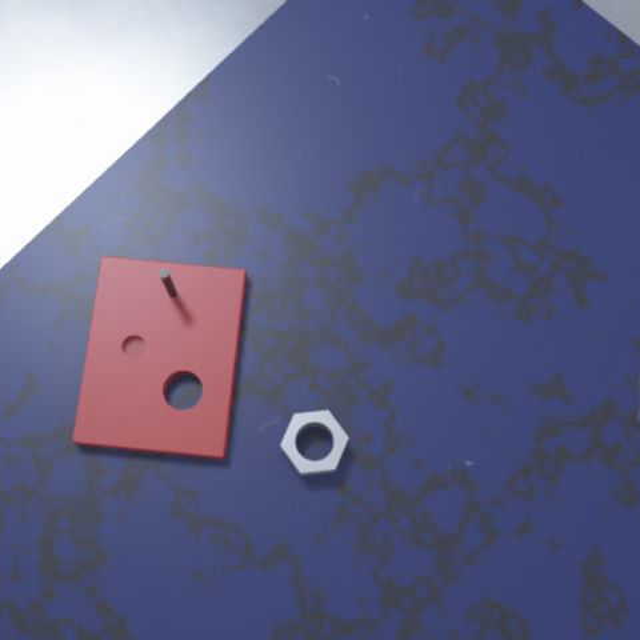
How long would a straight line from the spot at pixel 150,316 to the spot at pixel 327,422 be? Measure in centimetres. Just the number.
9.3
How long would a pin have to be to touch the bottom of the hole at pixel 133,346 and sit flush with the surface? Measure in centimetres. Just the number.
0.4
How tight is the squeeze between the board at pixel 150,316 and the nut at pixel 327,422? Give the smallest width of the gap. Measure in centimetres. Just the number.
2.4
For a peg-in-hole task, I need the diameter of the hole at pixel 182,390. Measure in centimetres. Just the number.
1.8
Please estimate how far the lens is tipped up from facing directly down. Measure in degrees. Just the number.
15
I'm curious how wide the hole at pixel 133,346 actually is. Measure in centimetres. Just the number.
1.1
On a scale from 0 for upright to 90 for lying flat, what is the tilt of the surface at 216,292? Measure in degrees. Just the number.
90
